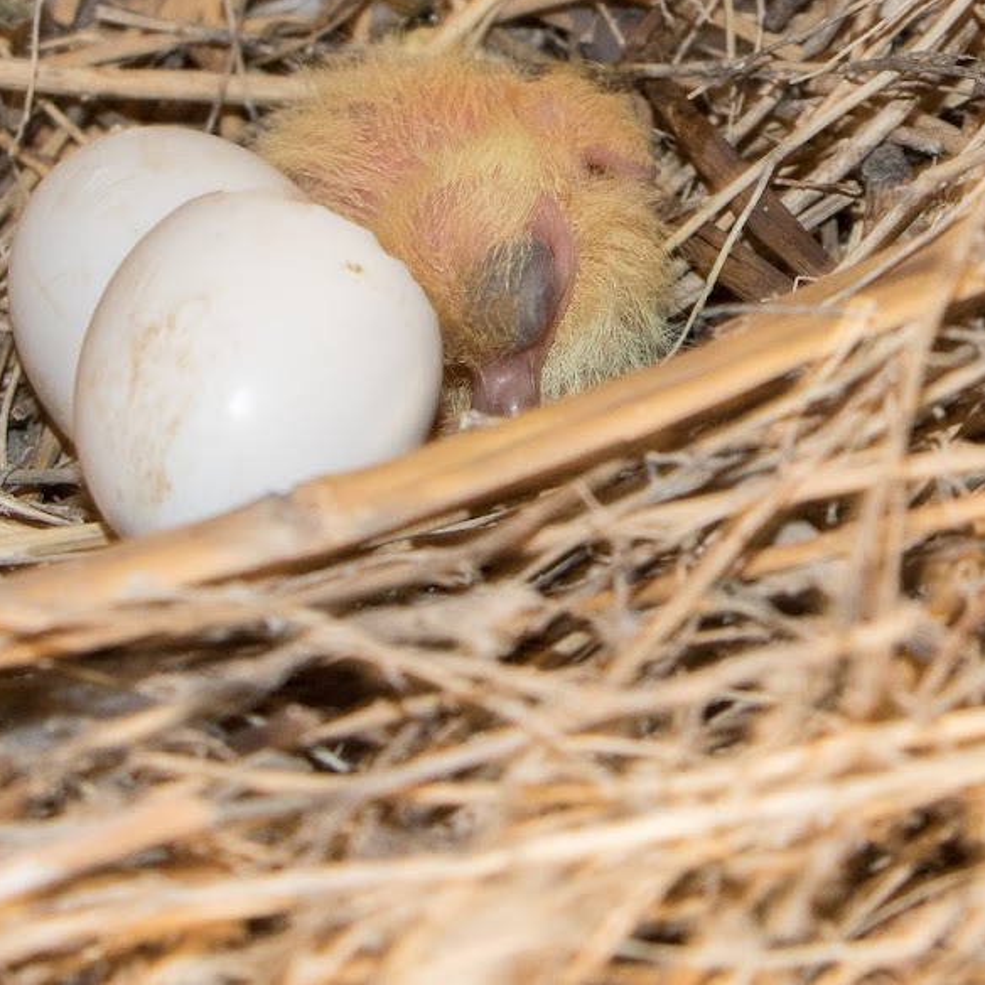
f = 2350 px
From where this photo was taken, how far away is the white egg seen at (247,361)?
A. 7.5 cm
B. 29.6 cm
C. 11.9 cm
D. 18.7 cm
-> D. 18.7 cm
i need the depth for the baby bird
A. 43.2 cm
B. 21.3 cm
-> B. 21.3 cm
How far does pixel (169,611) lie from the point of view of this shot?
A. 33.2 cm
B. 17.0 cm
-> B. 17.0 cm
